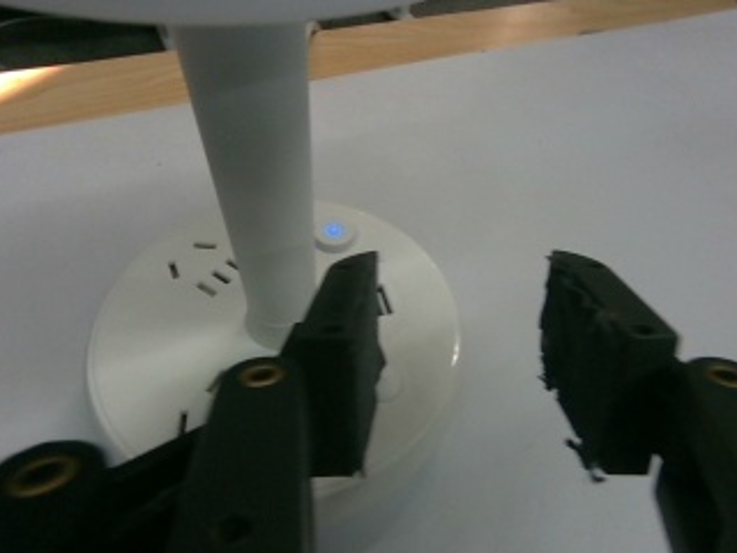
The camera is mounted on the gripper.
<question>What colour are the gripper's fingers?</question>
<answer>The gripper's fingers are black.</answer>
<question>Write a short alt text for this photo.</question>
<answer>A robot gripper is open above a table beside a white column on a base with power outlet slots.</answer>
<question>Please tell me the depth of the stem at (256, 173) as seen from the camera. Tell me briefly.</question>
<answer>Seen from the camera, the stem at (256, 173) lies at a depth of 4.1 inches.</answer>
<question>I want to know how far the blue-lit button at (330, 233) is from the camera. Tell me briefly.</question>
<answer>Along the camera's viewing axis, the blue-lit button at (330, 233) is 7.3 inches out.</answer>
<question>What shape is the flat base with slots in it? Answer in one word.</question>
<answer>Round</answer>
